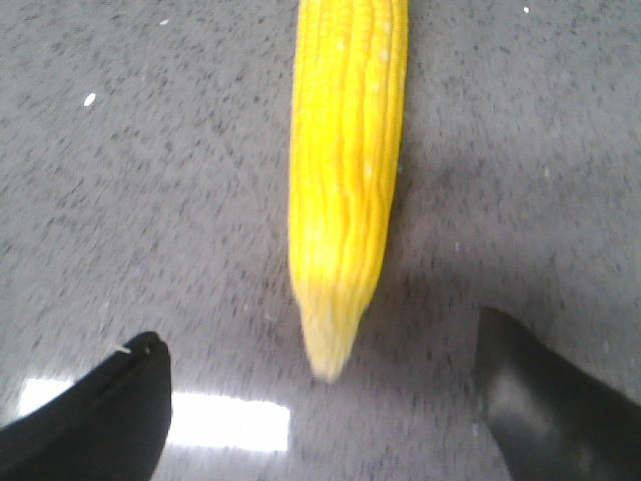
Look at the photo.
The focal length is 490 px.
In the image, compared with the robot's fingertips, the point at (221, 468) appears lower.
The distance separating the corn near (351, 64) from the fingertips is 137 millimetres.
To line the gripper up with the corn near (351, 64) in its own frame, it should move 10 millimetres right and 62 millimetres up.
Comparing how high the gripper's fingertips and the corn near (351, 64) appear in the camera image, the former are lower.
